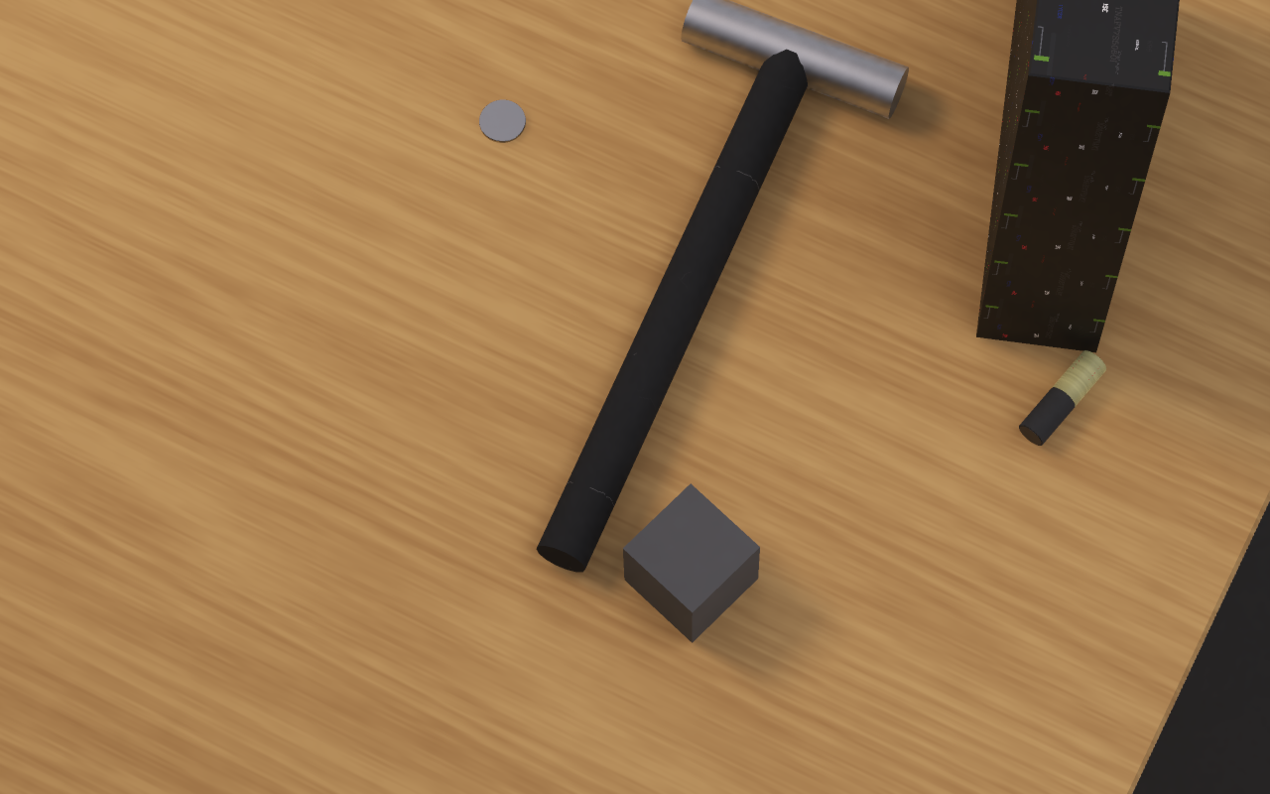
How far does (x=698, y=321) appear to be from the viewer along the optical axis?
164.4 cm

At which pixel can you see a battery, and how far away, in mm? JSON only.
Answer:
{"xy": [1063, 398], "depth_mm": 1626}

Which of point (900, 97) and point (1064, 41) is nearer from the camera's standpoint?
point (1064, 41)

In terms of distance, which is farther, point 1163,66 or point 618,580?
point 618,580

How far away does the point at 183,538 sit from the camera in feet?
5.318

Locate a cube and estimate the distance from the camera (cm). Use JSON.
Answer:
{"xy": [691, 563], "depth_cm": 156.6}

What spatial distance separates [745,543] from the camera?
1569mm

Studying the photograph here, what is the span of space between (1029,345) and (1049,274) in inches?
3.27

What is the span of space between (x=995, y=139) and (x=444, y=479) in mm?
320

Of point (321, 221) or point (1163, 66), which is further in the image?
point (321, 221)

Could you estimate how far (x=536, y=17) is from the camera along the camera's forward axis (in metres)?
1.722

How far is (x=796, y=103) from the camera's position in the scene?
168.3 centimetres

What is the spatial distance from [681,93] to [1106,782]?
0.400m

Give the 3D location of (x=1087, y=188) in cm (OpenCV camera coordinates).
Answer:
(19.5, -9.0, 148.8)

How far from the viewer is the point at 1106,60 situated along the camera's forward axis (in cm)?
140.3

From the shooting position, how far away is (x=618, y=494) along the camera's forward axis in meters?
1.611

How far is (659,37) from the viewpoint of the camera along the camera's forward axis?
1717 mm

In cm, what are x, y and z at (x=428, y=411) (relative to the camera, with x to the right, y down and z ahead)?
(-9.8, 0.7, 164.3)

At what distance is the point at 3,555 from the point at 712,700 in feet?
1.114
